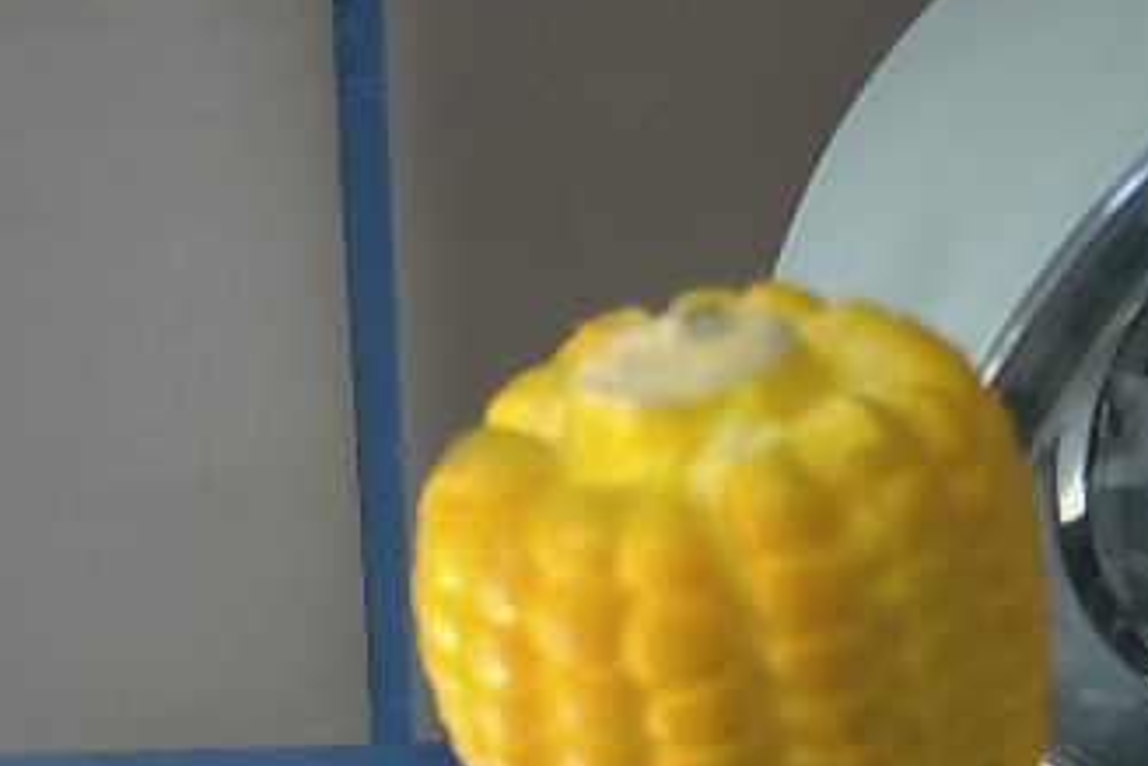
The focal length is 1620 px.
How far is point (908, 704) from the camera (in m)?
0.119
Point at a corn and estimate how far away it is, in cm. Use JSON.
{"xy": [729, 617], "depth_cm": 11.1}
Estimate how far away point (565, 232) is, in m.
0.331
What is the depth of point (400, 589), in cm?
35.7
